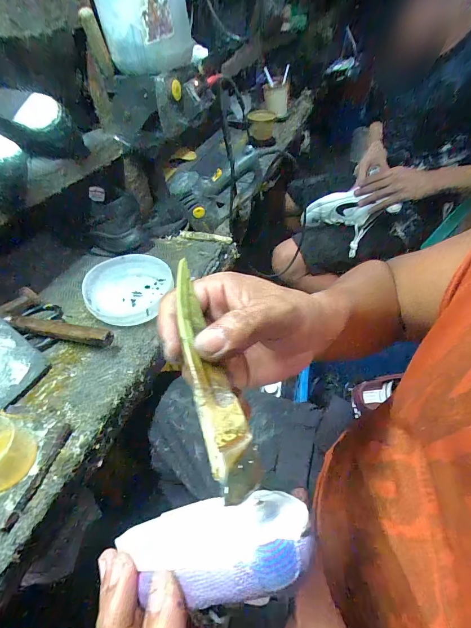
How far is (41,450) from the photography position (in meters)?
0.371

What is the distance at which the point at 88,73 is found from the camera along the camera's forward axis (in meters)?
0.563

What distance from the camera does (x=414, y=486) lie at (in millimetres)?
263

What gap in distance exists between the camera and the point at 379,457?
12.06 inches

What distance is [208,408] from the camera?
0.142 metres

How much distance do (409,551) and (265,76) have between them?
5.103ft

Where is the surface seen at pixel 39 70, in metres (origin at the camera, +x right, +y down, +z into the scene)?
(-0.312, -0.389, 0.501)

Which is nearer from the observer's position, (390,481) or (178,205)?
(390,481)

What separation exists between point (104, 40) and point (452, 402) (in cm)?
71.1

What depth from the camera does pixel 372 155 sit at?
91.4cm

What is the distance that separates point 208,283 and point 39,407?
35.3 cm

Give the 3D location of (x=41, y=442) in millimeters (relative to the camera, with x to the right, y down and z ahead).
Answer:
(-232, 154, 376)

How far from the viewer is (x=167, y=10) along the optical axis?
0.495m

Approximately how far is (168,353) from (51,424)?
12.86 inches

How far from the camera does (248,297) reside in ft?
0.680

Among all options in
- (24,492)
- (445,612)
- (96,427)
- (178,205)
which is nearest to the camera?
(445,612)

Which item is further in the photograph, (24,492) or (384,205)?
(384,205)

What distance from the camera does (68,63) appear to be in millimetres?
532

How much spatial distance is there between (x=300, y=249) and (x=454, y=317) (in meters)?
0.628

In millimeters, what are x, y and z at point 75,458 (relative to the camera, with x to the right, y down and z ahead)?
(-195, 175, 381)

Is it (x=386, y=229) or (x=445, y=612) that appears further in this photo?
(x=386, y=229)

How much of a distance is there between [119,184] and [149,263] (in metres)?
0.235

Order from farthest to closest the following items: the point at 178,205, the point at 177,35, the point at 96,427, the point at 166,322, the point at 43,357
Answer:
the point at 178,205 > the point at 177,35 > the point at 43,357 > the point at 96,427 > the point at 166,322
